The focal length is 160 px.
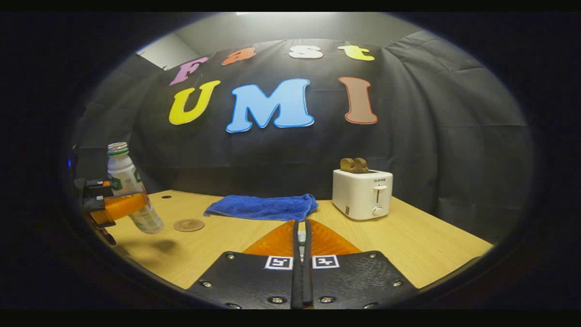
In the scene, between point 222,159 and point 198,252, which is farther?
point 222,159

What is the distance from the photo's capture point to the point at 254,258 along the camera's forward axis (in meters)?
0.067

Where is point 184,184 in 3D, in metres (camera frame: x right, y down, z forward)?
(-0.516, 0.113, 0.620)

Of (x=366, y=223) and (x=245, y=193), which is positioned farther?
(x=245, y=193)

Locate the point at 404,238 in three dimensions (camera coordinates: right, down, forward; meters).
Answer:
(0.233, 0.174, 0.219)

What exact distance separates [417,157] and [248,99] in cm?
74.7

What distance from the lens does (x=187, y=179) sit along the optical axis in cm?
61.3

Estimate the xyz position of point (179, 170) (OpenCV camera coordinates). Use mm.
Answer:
(-538, 38, 611)

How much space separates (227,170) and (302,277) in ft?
1.931

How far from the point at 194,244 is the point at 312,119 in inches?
22.12

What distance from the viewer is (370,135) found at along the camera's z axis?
21.23 inches

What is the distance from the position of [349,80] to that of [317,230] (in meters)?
0.696

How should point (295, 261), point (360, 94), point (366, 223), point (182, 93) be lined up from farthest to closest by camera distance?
point (182, 93) > point (360, 94) > point (366, 223) > point (295, 261)

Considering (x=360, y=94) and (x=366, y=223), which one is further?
(x=360, y=94)

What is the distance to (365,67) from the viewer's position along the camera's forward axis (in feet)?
1.891

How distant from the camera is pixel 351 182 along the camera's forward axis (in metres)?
0.370

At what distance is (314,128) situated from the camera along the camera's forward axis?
0.548 metres

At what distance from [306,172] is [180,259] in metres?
0.490

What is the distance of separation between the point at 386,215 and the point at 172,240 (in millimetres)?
548

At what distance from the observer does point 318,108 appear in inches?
21.76

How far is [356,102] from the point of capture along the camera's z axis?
547mm

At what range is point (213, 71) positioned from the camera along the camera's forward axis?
2.200 feet

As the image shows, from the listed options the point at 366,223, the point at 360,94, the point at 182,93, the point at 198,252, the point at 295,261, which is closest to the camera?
the point at 295,261
